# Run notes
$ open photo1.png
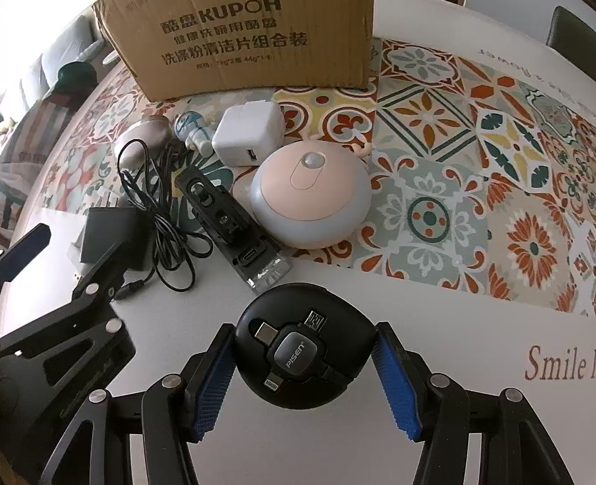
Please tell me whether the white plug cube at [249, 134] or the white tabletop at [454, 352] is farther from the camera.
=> the white plug cube
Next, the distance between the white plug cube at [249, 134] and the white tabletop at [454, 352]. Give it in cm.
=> 19 cm
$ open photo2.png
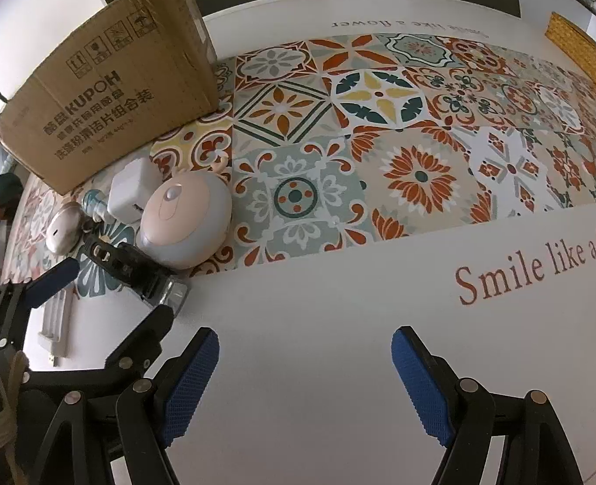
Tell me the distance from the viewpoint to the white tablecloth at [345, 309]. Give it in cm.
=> 15 cm
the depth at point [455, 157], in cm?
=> 18 cm
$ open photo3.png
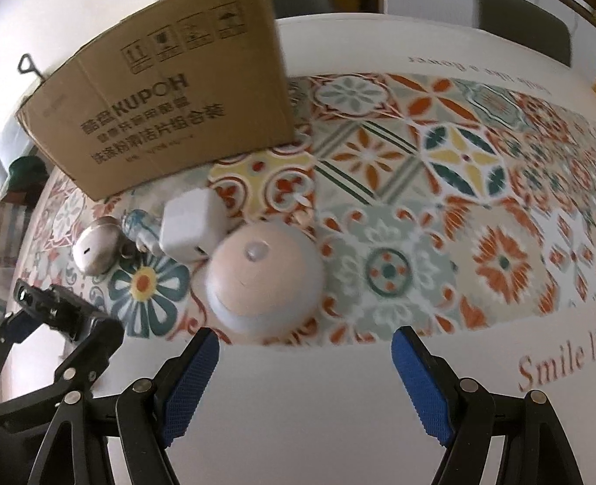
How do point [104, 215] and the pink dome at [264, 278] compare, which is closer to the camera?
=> the pink dome at [264, 278]
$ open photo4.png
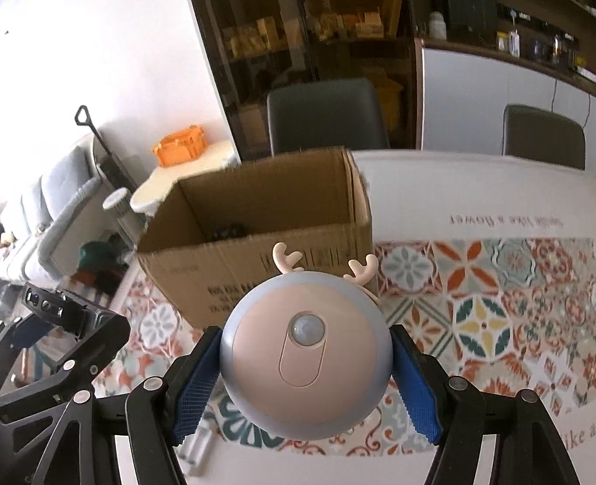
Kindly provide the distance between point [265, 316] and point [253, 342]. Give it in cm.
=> 1 cm
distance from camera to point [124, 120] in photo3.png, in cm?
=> 16 cm
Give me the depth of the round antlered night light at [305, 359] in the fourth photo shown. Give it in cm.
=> 9 cm
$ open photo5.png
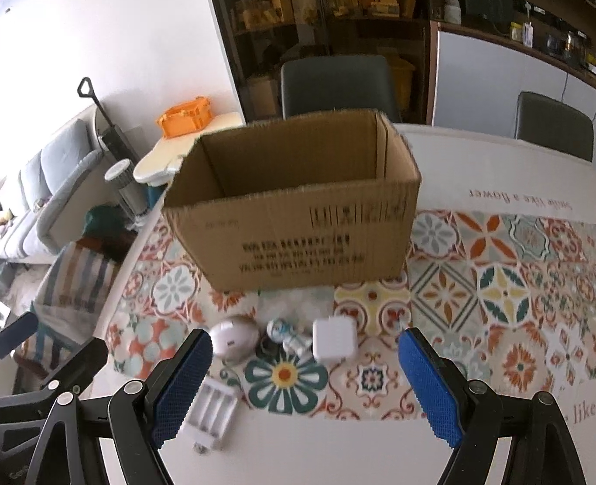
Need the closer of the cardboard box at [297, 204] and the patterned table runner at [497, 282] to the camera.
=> the cardboard box
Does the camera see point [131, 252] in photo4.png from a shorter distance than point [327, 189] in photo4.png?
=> no
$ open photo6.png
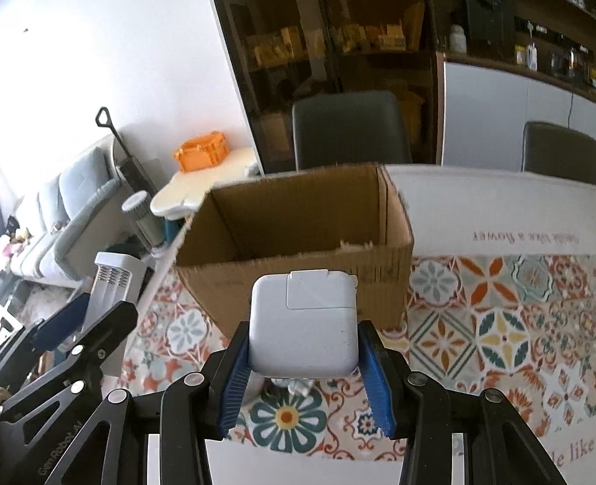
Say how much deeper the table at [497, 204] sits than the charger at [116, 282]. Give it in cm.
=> 31 cm
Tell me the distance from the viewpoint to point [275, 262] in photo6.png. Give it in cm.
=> 23 cm
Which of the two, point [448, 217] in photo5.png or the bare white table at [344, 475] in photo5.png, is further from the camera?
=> point [448, 217] in photo5.png
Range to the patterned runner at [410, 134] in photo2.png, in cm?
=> 19 cm
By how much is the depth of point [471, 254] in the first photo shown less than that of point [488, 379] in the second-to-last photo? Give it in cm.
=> 6 cm
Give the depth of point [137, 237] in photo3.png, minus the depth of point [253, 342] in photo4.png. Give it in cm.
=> 9 cm
